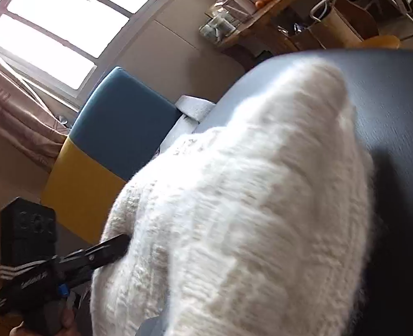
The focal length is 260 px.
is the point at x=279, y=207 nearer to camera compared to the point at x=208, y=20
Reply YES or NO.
YES
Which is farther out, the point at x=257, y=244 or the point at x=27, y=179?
the point at x=27, y=179
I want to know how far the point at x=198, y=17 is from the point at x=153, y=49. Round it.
about 28 cm
